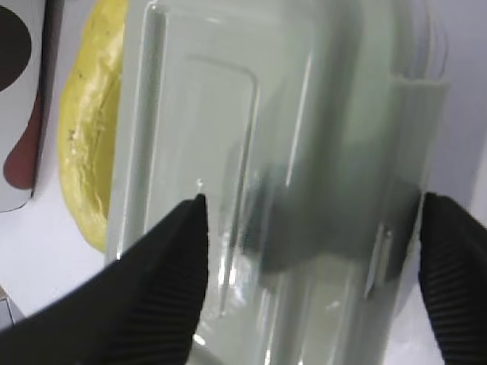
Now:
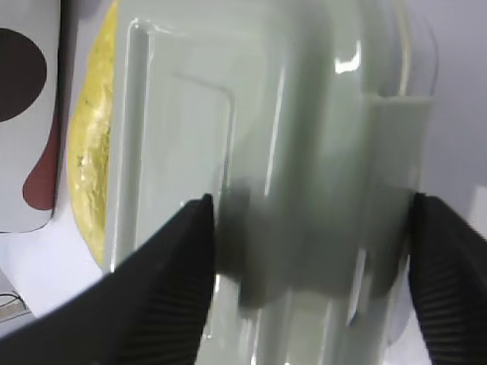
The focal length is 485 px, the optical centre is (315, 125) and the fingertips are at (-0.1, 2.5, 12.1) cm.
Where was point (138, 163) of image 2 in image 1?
[150, 141]
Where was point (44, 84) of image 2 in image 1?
[28, 60]
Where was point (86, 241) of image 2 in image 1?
[75, 217]
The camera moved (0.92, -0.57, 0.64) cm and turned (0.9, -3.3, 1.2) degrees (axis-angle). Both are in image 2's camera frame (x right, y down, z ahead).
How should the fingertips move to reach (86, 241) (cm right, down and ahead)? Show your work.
Same point in image 1: (75, 217)
Lens distortion: small
Without the rotation = (75, 217) rotated by (-0.9, 3.3, -1.2) degrees = (110, 227)
Parallax in x = 110 - 86 = 24 px
Pixels from centre = 110 - 315 = -205 px
Depth = (focal length · move right - pixels from centre · move ahead) / parallax = (485 · 0.92 - (-205) · 0.64) / 24 = (446.2 - (-131.2)) / 24 = 577.4 / 24 = 24.1 cm
Right of the camera = (x - centre x) · depth / focal length = (86 - 315) · 24.1 / 485 = -11.4 cm
Down from the camera = (y - centre y) · depth / focal length = (241 - 125) · 24.1 / 485 = 5.8 cm
From the fingertips = (right, down, depth) - fingertips = (-11.4, 5.8, 24.1) - (-0.1, 2.5, 12.1) = (-11.3, 3.3, 12.0) cm
Would closing now pinch that exact spot? no
